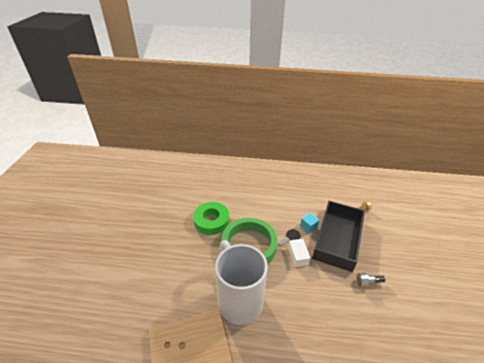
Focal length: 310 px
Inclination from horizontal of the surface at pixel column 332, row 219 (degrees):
0
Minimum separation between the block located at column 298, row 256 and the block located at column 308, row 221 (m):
0.032
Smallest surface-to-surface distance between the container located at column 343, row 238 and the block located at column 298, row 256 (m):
0.009
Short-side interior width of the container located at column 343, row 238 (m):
0.064
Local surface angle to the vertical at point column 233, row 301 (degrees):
0
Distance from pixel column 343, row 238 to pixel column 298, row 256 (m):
0.108
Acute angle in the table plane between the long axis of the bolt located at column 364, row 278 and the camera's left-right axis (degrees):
5
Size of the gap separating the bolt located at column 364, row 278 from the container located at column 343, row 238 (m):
0.010
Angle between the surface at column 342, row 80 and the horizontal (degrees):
90
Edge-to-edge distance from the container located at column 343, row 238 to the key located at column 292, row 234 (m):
0.030
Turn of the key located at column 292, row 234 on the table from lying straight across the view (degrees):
36
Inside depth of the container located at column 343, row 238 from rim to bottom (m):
0.025
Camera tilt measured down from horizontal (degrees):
41
